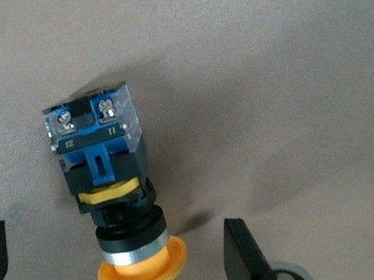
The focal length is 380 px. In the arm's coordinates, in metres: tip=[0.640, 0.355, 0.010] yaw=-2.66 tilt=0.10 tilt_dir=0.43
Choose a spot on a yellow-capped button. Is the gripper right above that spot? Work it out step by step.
Yellow-capped button: at (105, 176)
Spot straight below the gripper: (115, 226)
Gap right in the picture ≈ 0.000 m
Gap up in the picture ≈ 0.030 m
Picture right, in the arm's axes = (cos(yaw), sin(yaw)) = (cos(-2.66), sin(-2.66)) = (-0.886, -0.463)
Picture up, in the arm's axes = (-sin(yaw), cos(yaw)) = (0.463, -0.886)
Move = gap right × picture right + gap up × picture up = 0.000 × (-0.886, -0.463) + 0.030 × (0.463, -0.886) = (0.014, -0.027) m
Target = tip + move = (0.640, 0.355) + (0.014, -0.027) = (0.654, 0.328) m
Distance to move = √(0.014² + (-0.027)²) = 0.030 m
Lined up (within 0.02 m)? 0.030 ≥ 0.02, so no
